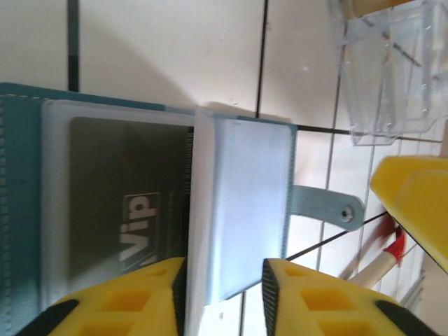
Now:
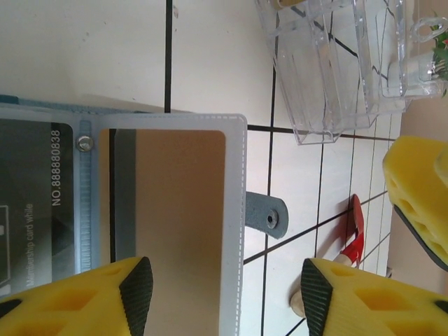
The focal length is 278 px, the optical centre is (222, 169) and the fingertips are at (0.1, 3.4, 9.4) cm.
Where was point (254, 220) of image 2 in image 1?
[325, 214]
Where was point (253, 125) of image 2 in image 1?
[319, 127]
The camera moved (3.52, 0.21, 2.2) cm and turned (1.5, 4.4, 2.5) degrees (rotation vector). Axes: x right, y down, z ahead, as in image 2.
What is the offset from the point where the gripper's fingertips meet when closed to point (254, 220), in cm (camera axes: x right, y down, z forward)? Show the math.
Match in image 1: (325, 214)
Lens distortion: small
Corrected for the turn = (325, 214) rotated by (-1.5, -4.4, -2.5) degrees = (304, 216)
Shift in x = 304 - 254 = 50 px
Pixels from centre = 304 - 222 = 82 px
Depth = (focal length * move right - pixels from centre * move ahead) / shift = (278 * 3.52 - 82 * 2.2) / 50 = (978.56 - 180.4) / 50 = 798.16 / 50 = 16.0 cm
Right of the camera = (x - centre x) * depth / focal length = (254 - 222) * 16.0 / 278 = 1.8 cm
Down from the camera = (y - centre y) * depth / focal length = (220 - 169) * 16.0 / 278 = 2.9 cm
Offset = (right, down, depth) - fingertips = (1.8, 2.9, 16.0) - (0.1, 3.4, 9.4) = (1.7, -0.5, 6.6) cm
Between the fingers? no
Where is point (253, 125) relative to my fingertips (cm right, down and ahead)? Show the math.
Match in image 1: (319, 127)
Lens distortion: small
Corrected for the turn = (319, 127) rotated by (-1.5, -4.4, -2.5) degrees = (294, 132)
Shift in x = 294 - 253 = 41 px
Pixels from centre = 294 - 222 = 72 px
Depth = (focal length * move right - pixels from centre * move ahead) / shift = (278 * 3.52 - 72 * 2.2) / 41 = (978.56 - 158.4) / 41 = 820.16 / 41 = 20.0 cm
Right of the camera = (x - centre x) * depth / focal length = (253 - 222) * 20.0 / 278 = 2.2 cm
Down from the camera = (y - centre y) * depth / focal length = (125 - 169) * 20.0 / 278 = -3.2 cm
Offset = (right, down, depth) - fingertips = (2.2, -3.2, 20.0) - (0.1, 3.4, 9.4) = (2.1, -6.6, 10.6) cm
Between the fingers? no
